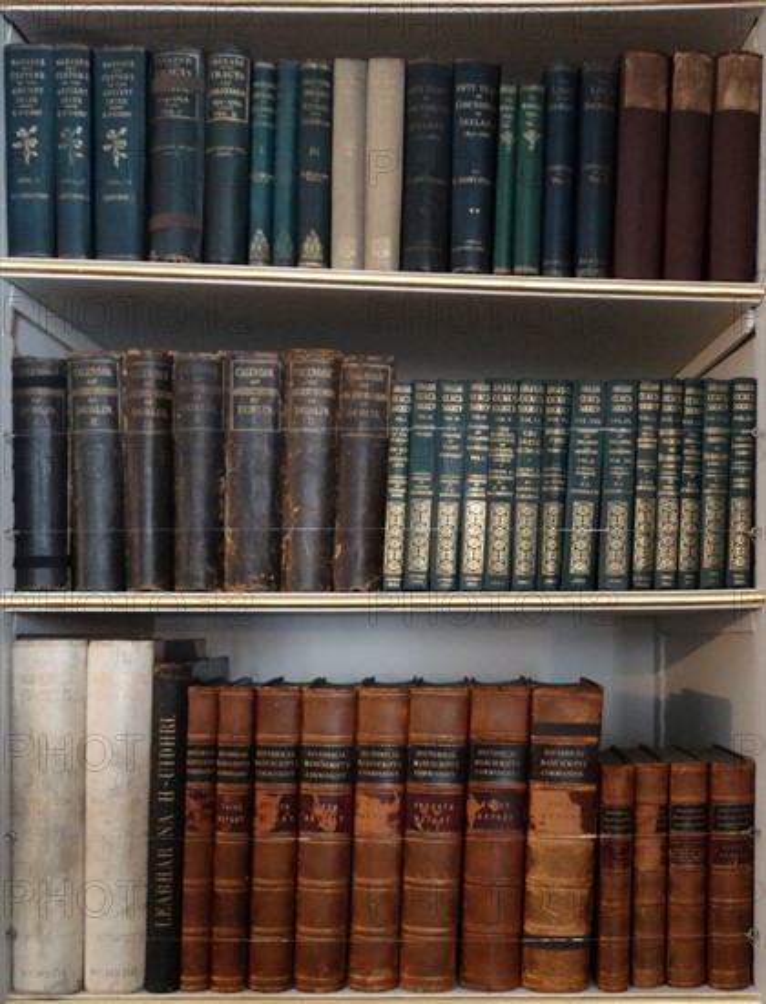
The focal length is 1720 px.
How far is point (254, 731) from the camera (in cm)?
186.9
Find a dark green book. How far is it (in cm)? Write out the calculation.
Pixel: (619, 486)
Opposite edges: (613, 588), (622, 380)
Size in the image = sqrt((622 - 613)^2 + (588 - 380)^2) = 208 px
Physical size: about 22.8 cm
Depth = focal length * physical size / size in the image = 1720 * 22.8 / 208 = 188.5 cm
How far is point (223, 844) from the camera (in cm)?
185.0
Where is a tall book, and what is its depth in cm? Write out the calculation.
Pixel: (46, 815)
Opposite edges: (46, 993), (50, 639)
Size in the image = sqrt((50 - 46)^2 + (993 - 639)^2) = 354 px
Physical size: about 37.9 cm
Depth = focal length * physical size / size in the image = 1720 * 37.9 / 354 = 184.1 cm
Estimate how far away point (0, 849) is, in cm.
184.3
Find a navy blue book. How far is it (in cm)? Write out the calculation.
Pixel: (227, 156)
Opposite edges: (225, 263), (228, 46)
Size in the image = sqrt((228 - 225)^2 + (263 - 46)^2) = 217 px
Physical size: about 23.6 cm
Depth = focal length * physical size / size in the image = 1720 * 23.6 / 217 = 187.1 cm
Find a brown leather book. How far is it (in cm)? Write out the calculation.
Pixel: (433, 836)
Opposite edges: (425, 990), (440, 687)
Size in the image = sqrt((440 - 425)^2 + (990 - 687)^2) = 303 px
Physical size: about 32.6 cm
Depth = focal length * physical size / size in the image = 1720 * 32.6 / 303 = 185.1 cm
